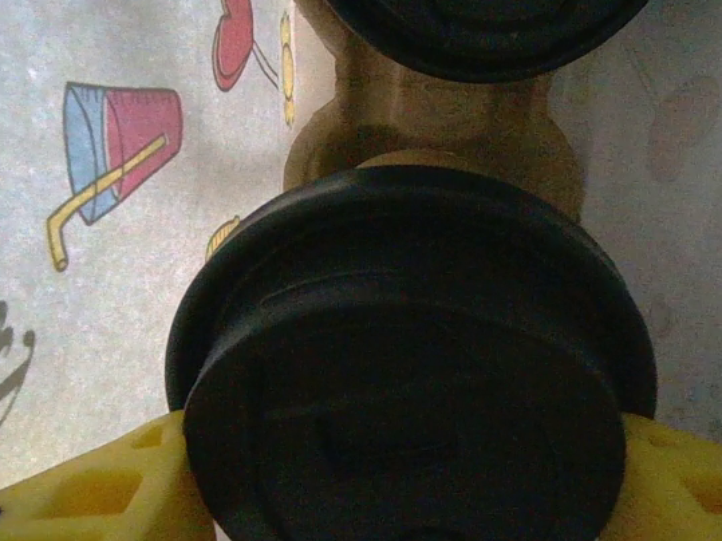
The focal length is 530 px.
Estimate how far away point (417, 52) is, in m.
0.11
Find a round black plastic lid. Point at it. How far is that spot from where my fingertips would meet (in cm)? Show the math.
Where the fingertips would meet: pixel (410, 447), depth ~ 9.3 cm
Round black plastic lid: pixel (410, 355), depth ~ 7.0 cm
Ahead = object depth - fingertip depth = 7.0 - 9.3 = -2.3 cm
Right of the fingertips ~ 0.0 cm
Down from the fingertips ~ -2.1 cm
Straight-line distance = sqrt(ahead**2 + right**2 + down**2) = sqrt((-2.3)**2 + 0.0**2 + (-2.1)**2) = 3.1 cm
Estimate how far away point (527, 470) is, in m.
0.08
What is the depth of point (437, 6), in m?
0.10
